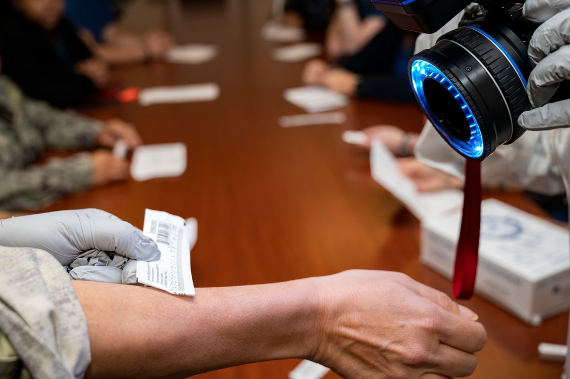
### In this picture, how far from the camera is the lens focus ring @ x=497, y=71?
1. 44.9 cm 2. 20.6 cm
1

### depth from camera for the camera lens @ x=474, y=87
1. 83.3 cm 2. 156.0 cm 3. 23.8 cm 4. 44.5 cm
4

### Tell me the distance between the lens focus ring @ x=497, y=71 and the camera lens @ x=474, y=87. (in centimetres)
1.7 cm

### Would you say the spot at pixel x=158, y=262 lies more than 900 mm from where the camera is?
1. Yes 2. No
2

